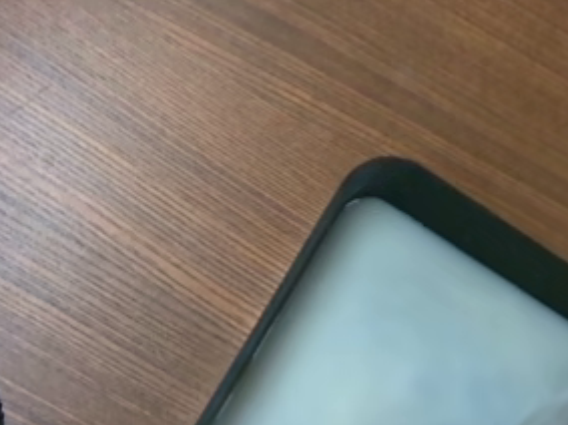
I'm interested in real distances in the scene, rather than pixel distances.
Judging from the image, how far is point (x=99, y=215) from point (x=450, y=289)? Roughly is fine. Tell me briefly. Close to 16 centimetres.
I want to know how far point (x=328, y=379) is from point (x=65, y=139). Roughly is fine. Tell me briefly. I'd say 16 centimetres.
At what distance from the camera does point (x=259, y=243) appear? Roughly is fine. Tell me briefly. Its depth is about 30 centimetres.
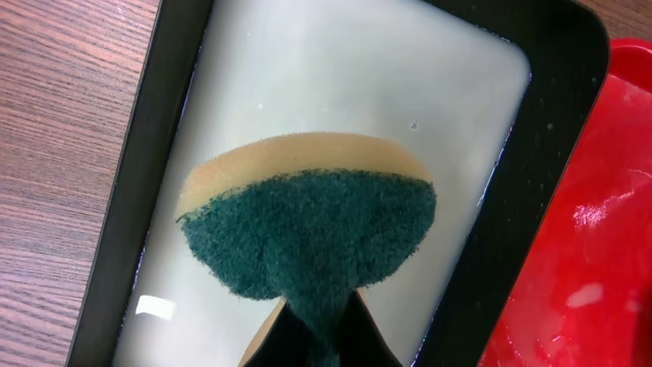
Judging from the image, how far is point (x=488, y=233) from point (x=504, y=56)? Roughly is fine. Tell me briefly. Close to 10 centimetres.
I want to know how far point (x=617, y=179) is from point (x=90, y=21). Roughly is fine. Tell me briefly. I'd say 31 centimetres.
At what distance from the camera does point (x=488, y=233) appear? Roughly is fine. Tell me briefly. Its depth is about 18 centimetres.
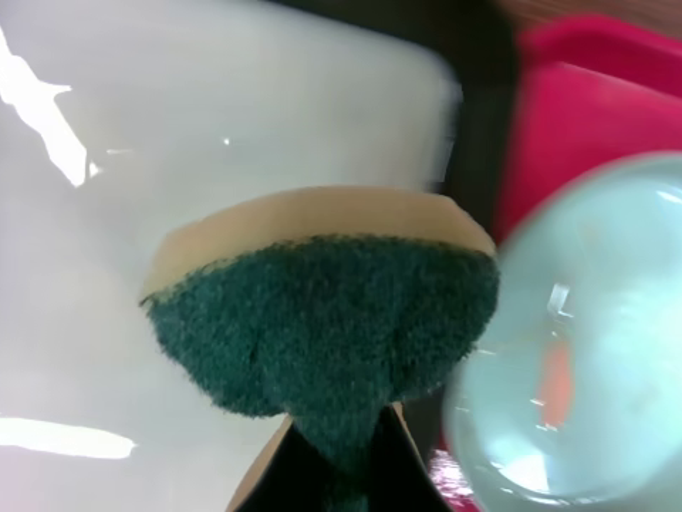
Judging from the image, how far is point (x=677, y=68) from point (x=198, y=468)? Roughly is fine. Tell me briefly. Close to 25 centimetres.
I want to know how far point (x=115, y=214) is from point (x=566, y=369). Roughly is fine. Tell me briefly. I'd say 20 centimetres.
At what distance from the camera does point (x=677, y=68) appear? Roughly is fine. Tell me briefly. Its depth is about 18 centimetres.
